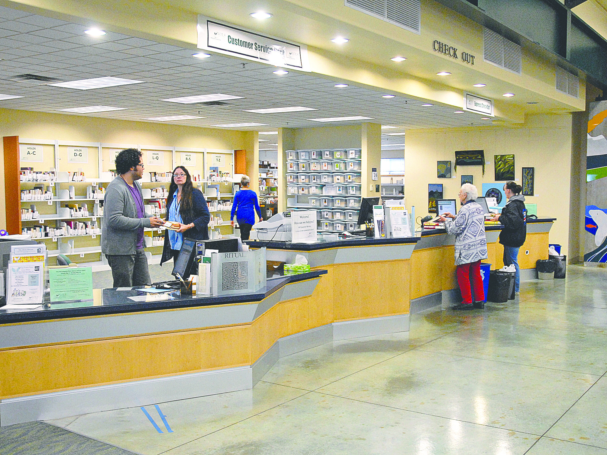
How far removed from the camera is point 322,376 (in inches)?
189

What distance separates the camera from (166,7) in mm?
5109

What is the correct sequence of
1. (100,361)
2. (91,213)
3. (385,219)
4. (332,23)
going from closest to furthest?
(100,361) → (332,23) → (385,219) → (91,213)

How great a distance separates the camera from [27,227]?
34.9ft

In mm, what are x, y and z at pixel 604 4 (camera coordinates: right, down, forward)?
(5480, -4067, 10558)

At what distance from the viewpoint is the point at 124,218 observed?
4.95m

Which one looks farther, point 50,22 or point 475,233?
point 475,233

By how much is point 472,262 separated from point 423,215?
7.38m

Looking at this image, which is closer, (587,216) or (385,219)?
(385,219)

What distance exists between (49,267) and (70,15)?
1929 millimetres

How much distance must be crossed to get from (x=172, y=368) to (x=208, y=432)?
0.67 meters

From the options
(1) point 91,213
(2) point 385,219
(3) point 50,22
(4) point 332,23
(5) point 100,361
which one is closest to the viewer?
(5) point 100,361

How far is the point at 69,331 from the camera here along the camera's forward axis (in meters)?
3.84

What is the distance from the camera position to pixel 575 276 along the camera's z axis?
10659mm

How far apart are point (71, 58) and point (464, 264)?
513cm

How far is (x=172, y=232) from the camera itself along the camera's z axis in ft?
19.6

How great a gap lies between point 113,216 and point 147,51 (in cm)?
184

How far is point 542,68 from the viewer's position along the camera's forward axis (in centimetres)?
991

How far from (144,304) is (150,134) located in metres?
9.41

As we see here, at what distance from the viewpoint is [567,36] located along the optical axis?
29.9ft

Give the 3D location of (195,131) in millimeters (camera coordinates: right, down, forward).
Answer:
(-2533, -2265, 13783)

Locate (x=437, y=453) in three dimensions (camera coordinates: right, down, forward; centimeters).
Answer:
(77, 130, 335)

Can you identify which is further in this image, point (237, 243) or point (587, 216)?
point (587, 216)
